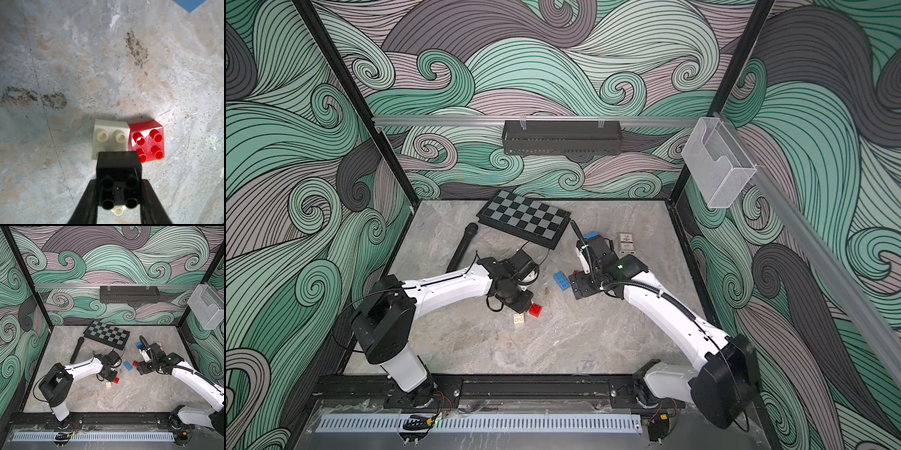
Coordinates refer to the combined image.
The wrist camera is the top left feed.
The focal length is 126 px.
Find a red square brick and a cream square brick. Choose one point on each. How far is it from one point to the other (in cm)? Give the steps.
Red square brick: pixel (147, 141), depth ≈ 11.7 cm
Cream square brick: pixel (109, 135), depth ≈ 11.0 cm
Gap across the image ≈ 3.5 cm
Depth gap = 11.7 - 11.0 = 0.7 cm
Total distance = sqrt(gap across the image^2 + depth gap^2) = sqrt(3.5^2 + 0.7^2) = 3.6 cm
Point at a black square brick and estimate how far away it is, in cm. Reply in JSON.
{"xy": [118, 170], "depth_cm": 8.4}
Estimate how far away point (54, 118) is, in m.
0.122
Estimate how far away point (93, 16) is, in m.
0.106
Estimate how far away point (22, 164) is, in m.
0.129
